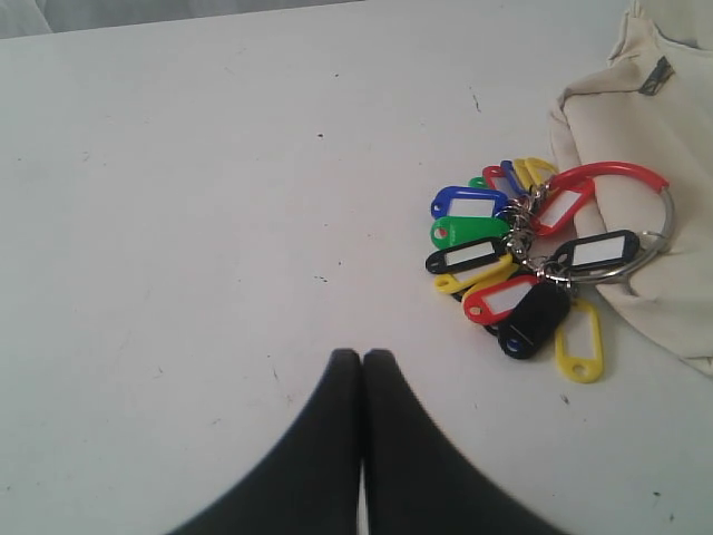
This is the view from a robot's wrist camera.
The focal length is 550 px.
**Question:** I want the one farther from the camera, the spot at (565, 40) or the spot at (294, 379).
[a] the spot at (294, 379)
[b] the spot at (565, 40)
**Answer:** b

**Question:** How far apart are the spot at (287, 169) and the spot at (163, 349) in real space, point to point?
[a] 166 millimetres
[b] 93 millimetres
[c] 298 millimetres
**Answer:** a

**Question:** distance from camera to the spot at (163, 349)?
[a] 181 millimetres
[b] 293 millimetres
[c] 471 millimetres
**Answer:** b

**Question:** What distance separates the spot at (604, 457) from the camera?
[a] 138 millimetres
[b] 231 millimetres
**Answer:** b

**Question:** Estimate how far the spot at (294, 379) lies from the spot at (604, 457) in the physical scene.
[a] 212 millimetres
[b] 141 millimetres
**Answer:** b

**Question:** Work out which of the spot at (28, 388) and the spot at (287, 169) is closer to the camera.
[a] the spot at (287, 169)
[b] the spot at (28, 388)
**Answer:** b

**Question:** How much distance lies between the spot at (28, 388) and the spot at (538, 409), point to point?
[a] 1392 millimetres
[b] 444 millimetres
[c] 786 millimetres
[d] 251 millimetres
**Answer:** d

